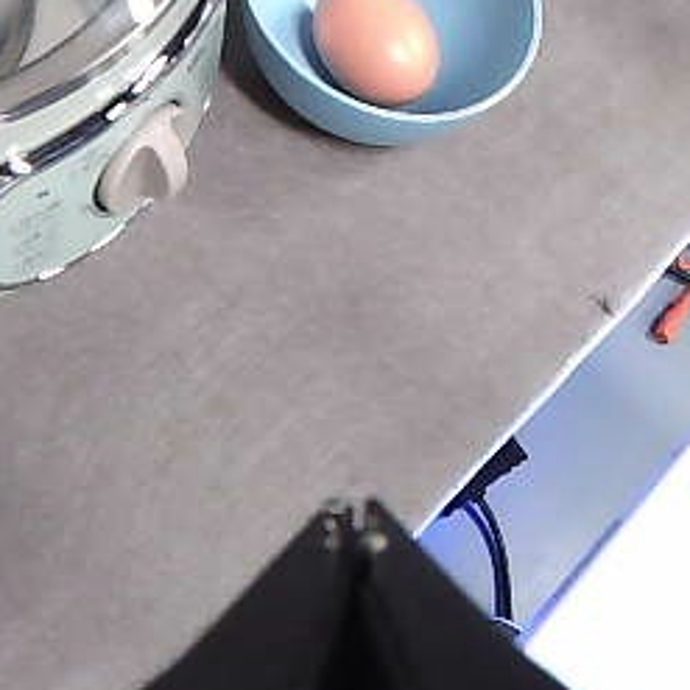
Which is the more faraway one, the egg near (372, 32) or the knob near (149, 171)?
egg
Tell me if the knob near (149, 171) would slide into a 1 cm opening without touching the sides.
no
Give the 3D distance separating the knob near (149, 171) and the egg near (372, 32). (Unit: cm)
13.4
